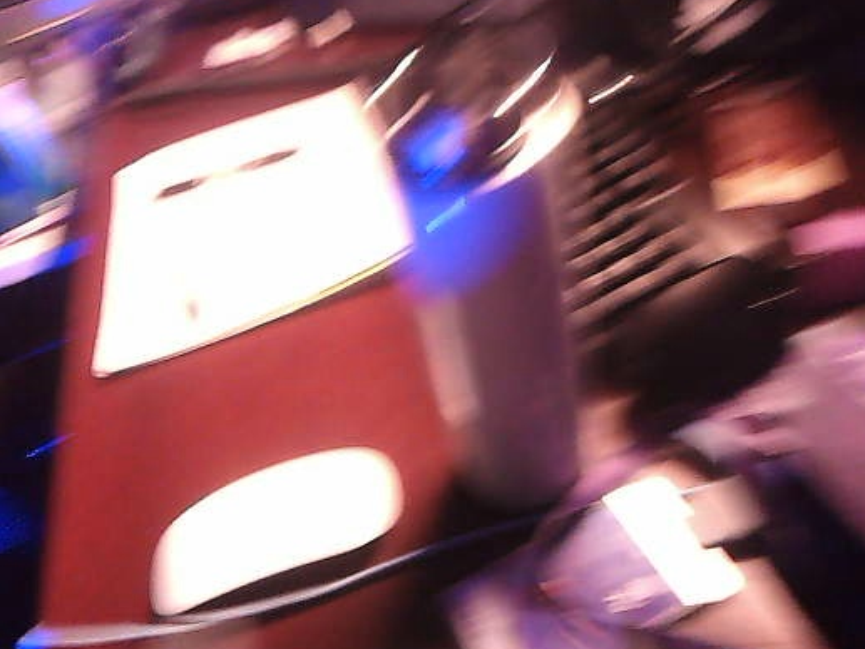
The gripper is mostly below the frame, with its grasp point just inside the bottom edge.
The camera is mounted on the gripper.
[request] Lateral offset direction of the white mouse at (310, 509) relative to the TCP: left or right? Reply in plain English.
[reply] Relative to my fingers, the white mouse at (310, 509) is on my left.
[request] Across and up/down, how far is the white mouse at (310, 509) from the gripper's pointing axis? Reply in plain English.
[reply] The in-plane displacement from the gripper axis to the white mouse at (310, 509) amounts to 7.0 centimetres to the left and 18.9 centimetres down.
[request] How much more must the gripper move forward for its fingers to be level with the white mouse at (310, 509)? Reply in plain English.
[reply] In the gripper's forward direction, the gap from the tips to the white mouse at (310, 509) measures 20.5 centimetres.
